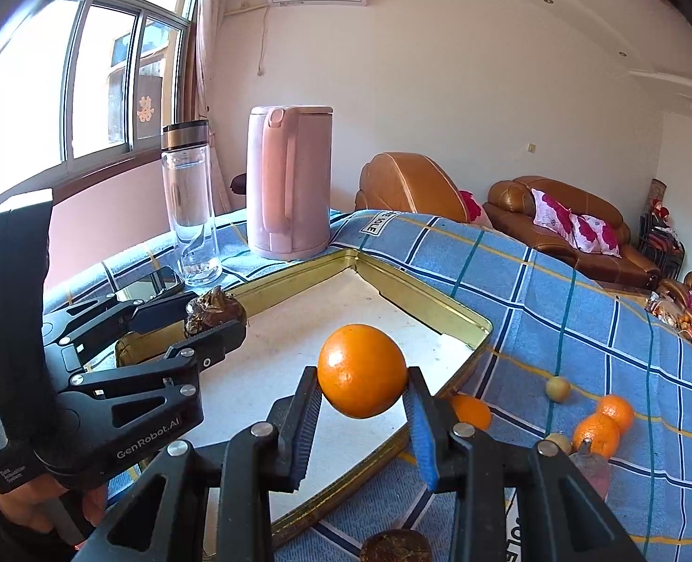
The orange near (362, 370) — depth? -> I'd estimate 9.6 centimetres.
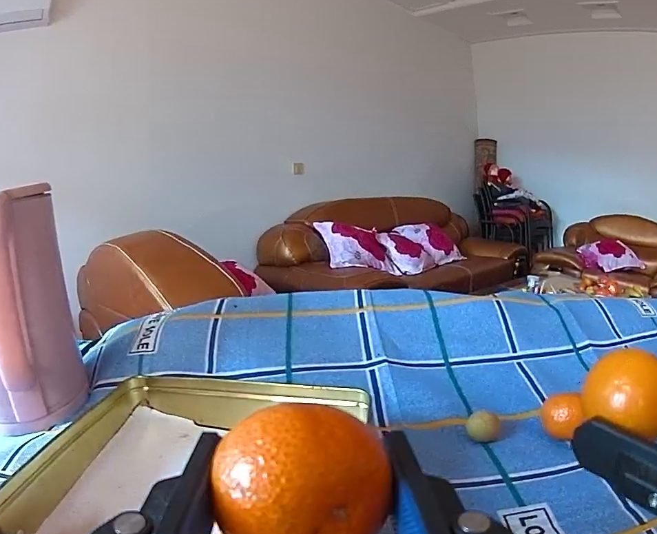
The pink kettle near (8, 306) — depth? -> I'd estimate 24.4 centimetres.
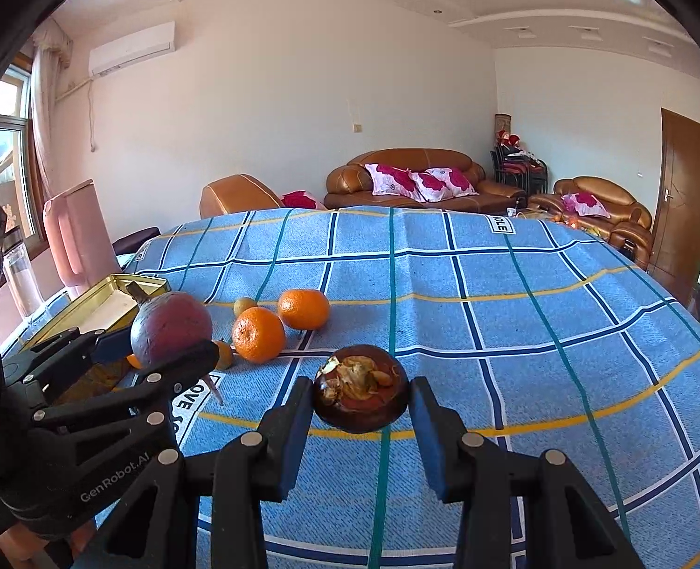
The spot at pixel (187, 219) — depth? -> I'd estimate 216.4 centimetres.
